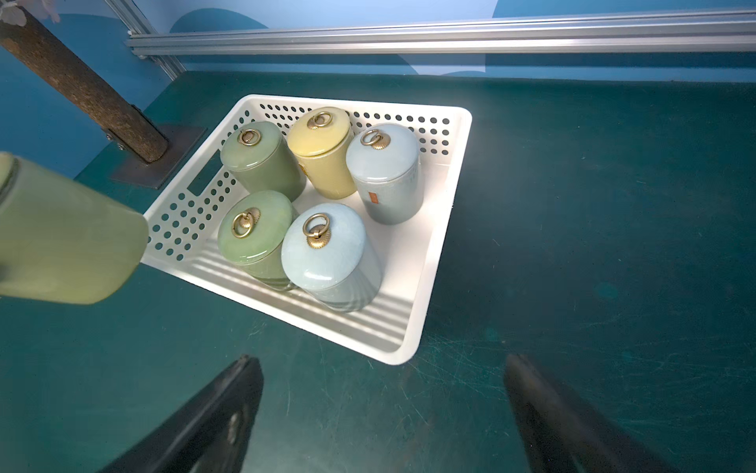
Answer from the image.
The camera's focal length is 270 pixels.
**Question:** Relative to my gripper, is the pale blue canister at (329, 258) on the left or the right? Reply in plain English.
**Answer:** Left, judging by the image.

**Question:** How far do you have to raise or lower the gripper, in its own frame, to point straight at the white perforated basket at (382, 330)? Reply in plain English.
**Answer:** Move the gripper 13 centimetres down.

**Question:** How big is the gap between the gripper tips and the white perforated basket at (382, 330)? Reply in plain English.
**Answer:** roughly 19 centimetres

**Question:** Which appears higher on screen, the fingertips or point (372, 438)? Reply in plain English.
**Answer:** In the image, the fingertips appear higher than point (372, 438).

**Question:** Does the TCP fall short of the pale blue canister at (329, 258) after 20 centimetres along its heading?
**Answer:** No.

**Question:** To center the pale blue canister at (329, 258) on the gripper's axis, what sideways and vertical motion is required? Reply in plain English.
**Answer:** You'd move 4 centimetres left and 4 centimetres down.

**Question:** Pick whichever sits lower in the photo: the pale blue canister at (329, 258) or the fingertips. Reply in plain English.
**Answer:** In the photo, the fingertips appear lower than the pale blue canister at (329, 258).

